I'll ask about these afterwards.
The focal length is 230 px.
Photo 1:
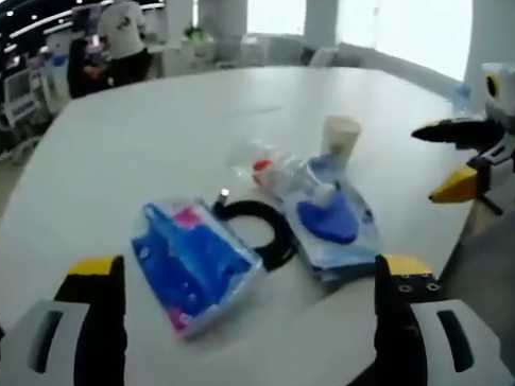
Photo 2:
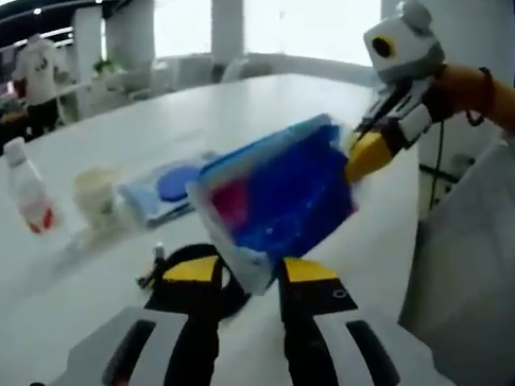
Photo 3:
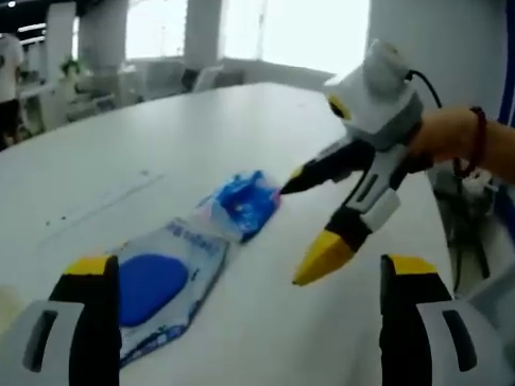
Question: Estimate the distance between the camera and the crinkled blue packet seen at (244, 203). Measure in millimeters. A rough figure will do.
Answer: 356

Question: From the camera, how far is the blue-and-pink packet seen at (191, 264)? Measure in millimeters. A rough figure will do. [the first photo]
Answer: 184

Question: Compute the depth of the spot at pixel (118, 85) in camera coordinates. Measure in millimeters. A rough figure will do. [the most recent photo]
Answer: 2032

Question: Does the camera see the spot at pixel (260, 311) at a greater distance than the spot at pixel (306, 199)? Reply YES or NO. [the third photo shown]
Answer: NO

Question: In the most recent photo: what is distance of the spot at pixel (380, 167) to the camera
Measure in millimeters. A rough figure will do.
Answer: 163

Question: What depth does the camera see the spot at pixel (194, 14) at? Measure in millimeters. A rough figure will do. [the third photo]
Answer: 2166

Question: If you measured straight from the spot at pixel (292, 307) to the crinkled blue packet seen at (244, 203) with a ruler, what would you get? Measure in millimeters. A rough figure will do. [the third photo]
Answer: 181

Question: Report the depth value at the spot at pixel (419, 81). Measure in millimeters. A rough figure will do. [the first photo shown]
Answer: 1621

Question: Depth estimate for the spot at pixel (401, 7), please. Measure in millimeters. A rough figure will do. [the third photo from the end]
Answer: 1350

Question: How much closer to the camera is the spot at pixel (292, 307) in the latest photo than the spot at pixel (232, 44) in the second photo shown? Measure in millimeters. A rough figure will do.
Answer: 2312

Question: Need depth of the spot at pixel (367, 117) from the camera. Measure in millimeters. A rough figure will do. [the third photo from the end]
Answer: 618

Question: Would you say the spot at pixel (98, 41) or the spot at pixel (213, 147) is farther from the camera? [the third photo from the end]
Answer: spot at pixel (98, 41)

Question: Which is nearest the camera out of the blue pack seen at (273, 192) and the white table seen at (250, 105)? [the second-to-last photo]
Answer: blue pack

